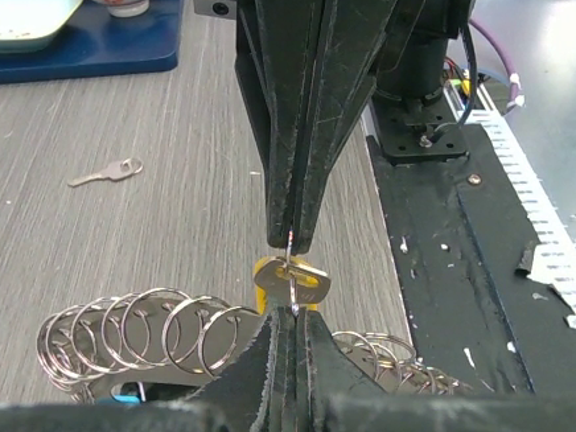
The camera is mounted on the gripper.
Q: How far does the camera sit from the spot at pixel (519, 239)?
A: Roughly 0.360 m.
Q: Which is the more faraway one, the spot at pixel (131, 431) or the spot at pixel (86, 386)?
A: The spot at pixel (86, 386).
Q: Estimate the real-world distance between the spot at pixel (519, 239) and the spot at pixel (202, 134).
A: Roughly 0.277 m.
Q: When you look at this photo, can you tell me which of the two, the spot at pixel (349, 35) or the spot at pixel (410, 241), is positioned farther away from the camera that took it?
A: The spot at pixel (410, 241).
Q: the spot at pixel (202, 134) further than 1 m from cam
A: No.
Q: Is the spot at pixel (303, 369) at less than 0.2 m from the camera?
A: Yes.
